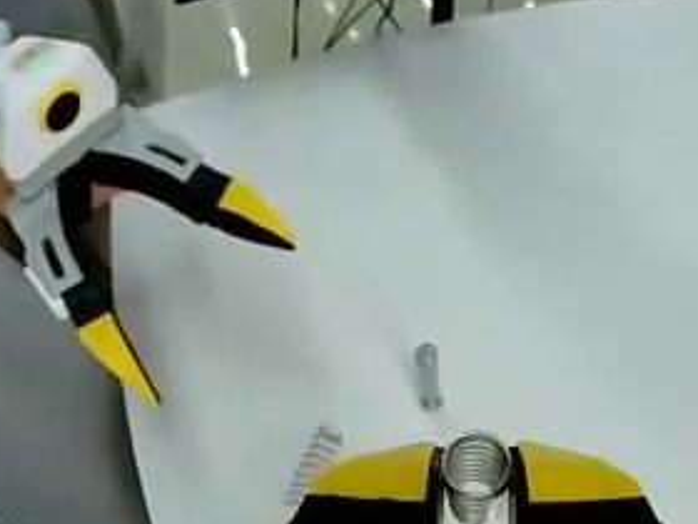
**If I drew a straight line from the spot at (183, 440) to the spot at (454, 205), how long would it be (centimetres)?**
26.7 cm or so.

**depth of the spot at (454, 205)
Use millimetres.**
It's 411 mm away.

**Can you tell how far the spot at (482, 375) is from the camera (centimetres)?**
The spot at (482, 375) sits about 31.4 cm away.

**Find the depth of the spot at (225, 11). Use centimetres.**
About 265.4 cm.

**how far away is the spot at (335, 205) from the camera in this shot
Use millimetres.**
I'd estimate 428 mm.

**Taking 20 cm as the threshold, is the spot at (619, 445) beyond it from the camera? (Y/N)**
Y

